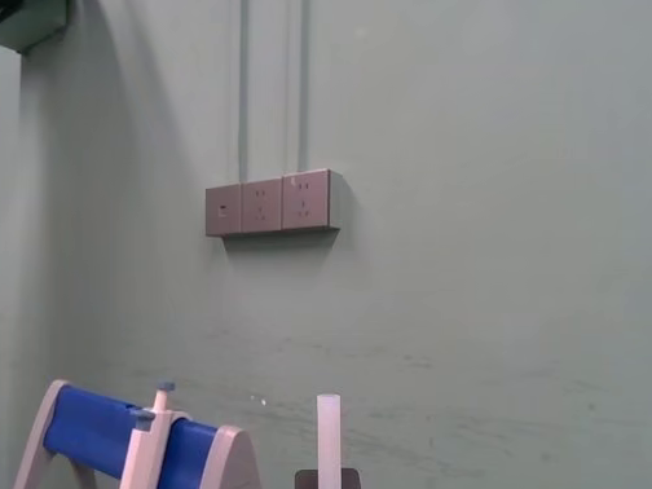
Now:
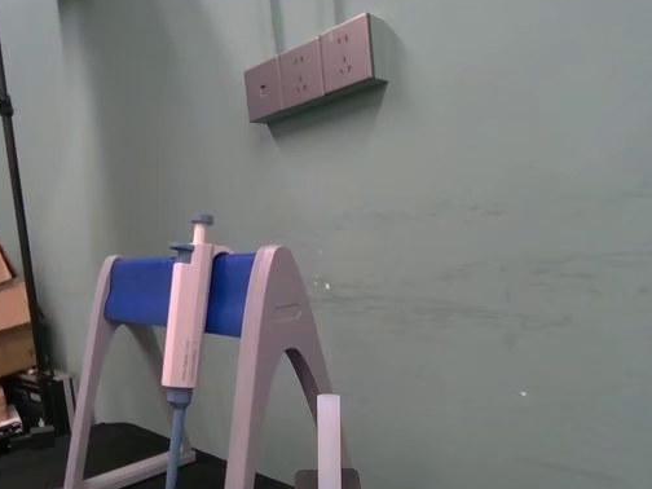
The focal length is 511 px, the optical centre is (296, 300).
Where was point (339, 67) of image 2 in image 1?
[298, 210]
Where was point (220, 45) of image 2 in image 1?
[184, 155]
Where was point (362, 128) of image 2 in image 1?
[312, 264]
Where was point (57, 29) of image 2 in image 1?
[16, 94]
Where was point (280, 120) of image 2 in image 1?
[234, 239]
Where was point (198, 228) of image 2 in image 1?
[160, 394]
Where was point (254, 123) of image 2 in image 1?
[209, 237]
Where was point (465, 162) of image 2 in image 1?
[402, 315]
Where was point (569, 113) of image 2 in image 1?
[494, 294]
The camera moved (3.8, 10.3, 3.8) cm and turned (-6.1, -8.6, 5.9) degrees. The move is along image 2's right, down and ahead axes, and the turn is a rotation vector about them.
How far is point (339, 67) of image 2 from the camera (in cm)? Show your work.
In image 1: (298, 210)
Lens distortion: small
With the camera's turn undone = (298, 210) rotated by (6.1, 8.6, -5.9) degrees = (364, 148)
Parallax in y = 148 - 67 = 81 px
Pixels from centre = 148 - 300 = -152 px
Depth = (focal length · move down - pixels from centre · move ahead) / parallax = (511 · 10.3 - (-152) · 3.8) / 81 = (5263.3 - (-577.6)) / 81 = 5840.9 / 81 = 72.1 cm
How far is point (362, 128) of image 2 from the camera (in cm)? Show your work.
In image 1: (312, 264)
Lens distortion: small
With the camera's turn undone = (312, 264) rotated by (6.1, 8.6, -5.9) degrees = (384, 202)
Parallax in y = 202 - 128 = 74 px
Pixels from centre = 202 - 300 = -98 px
Depth = (focal length · move down - pixels from centre · move ahead) / parallax = (511 · 10.3 - (-98) · 3.8) / 74 = (5263.3 - (-372.4)) / 74 = 5635.7 / 74 = 76.2 cm
